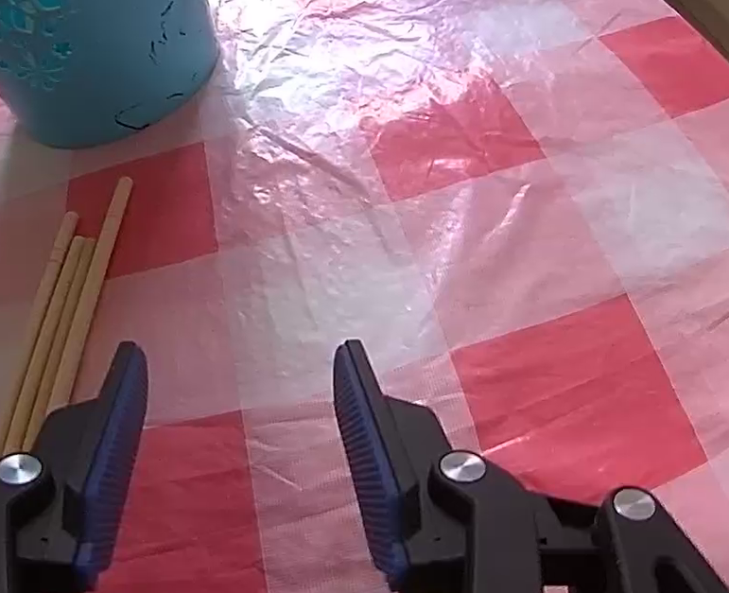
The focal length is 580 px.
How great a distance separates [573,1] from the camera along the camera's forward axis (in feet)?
0.760

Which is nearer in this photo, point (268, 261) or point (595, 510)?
point (595, 510)

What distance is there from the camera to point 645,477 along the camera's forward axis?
131mm

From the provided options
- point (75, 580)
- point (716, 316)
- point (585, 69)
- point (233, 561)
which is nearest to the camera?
point (75, 580)

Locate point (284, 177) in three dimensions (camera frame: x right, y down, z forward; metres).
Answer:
(-0.027, -0.041, 0.195)

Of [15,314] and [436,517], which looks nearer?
[436,517]

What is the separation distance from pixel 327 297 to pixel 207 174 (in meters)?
0.070

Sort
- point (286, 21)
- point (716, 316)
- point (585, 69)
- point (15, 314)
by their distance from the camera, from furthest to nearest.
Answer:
point (286, 21) → point (585, 69) → point (15, 314) → point (716, 316)

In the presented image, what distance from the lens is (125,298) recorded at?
6.84 inches

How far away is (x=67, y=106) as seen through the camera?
0.192m

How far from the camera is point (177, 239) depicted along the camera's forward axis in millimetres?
185

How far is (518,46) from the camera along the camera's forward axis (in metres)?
0.219

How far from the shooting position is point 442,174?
18.9cm

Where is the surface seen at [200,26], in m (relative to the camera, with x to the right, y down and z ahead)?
(-0.064, -0.109, 0.210)

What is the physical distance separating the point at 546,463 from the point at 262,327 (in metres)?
0.087

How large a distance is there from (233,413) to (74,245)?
3.42 inches

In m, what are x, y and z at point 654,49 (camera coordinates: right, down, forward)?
(0.129, -0.097, 0.210)

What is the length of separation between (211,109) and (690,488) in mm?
212

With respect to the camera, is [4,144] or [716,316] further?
[4,144]

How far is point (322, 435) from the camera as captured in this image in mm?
147

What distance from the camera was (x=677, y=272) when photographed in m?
0.160

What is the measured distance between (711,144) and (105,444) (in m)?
0.211

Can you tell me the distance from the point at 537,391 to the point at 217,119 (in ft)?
0.504
